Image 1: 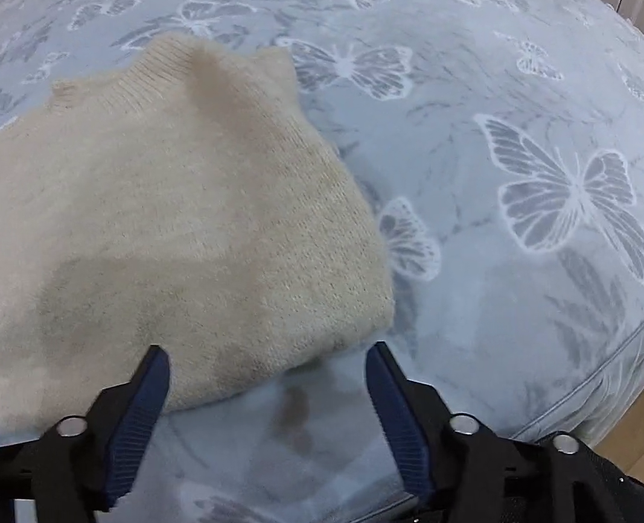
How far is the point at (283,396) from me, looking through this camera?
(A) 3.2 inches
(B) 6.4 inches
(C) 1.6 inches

(B) 6.4 inches

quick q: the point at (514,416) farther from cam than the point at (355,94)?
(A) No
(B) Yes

(A) No

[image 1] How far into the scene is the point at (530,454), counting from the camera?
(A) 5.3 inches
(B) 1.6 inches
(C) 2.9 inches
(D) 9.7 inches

(C) 2.9 inches

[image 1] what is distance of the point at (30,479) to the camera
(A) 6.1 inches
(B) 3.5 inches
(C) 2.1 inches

(C) 2.1 inches

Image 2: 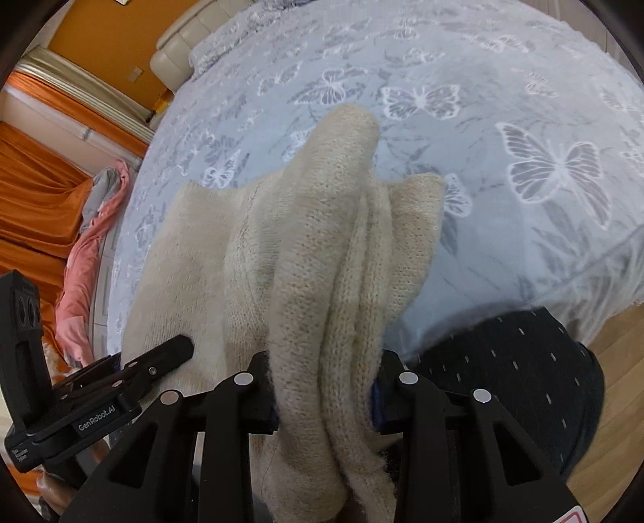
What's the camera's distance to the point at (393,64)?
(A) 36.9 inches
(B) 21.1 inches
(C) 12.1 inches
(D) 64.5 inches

(C) 12.1 inches

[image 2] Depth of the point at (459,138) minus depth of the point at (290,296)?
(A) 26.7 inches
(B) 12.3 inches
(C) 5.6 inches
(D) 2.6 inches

(C) 5.6 inches

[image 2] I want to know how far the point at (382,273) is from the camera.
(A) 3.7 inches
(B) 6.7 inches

(A) 3.7 inches

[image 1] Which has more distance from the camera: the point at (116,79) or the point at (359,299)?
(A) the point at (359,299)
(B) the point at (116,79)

(B) the point at (116,79)

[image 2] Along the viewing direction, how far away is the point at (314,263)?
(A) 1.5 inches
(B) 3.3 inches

(B) 3.3 inches

